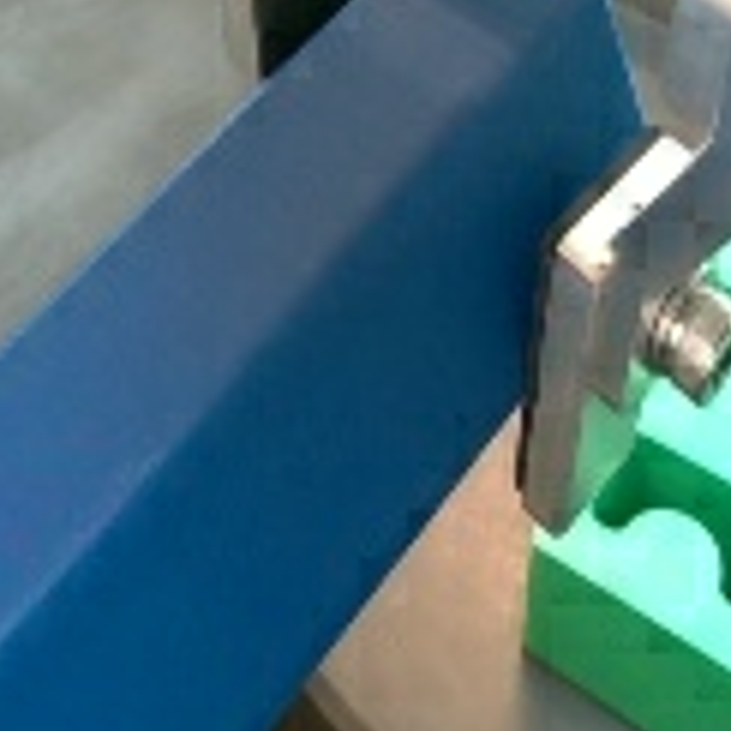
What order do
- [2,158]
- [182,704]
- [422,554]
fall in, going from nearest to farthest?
[182,704] → [422,554] → [2,158]

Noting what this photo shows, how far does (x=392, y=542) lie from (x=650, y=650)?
0.699 ft

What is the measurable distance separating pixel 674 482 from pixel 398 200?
0.263 metres

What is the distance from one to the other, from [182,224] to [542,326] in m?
0.045

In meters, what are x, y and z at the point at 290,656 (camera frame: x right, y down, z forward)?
(-0.009, 0.027, 0.112)

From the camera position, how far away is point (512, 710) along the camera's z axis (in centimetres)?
33.7

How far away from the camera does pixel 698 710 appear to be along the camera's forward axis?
0.303 meters

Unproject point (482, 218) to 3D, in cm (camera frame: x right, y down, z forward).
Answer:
(1.5, -1.4, 11.9)

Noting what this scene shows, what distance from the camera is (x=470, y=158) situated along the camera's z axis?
0.380 ft

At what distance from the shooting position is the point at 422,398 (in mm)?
119

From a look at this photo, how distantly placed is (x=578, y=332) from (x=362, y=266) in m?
0.027

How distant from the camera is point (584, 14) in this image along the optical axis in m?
0.123

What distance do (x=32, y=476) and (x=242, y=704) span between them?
3.1cm

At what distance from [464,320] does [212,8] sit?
1.359ft

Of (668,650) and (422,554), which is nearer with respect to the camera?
(668,650)

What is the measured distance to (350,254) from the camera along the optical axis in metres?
0.108

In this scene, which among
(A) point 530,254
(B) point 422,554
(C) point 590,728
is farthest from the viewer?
(B) point 422,554

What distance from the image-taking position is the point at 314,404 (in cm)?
10.8

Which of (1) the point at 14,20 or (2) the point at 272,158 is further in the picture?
(1) the point at 14,20

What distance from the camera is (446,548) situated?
0.381m

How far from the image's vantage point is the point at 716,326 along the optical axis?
10.8cm

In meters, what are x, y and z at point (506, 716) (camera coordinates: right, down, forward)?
(0.052, 0.097, 0.336)

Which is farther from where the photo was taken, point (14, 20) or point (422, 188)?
point (14, 20)
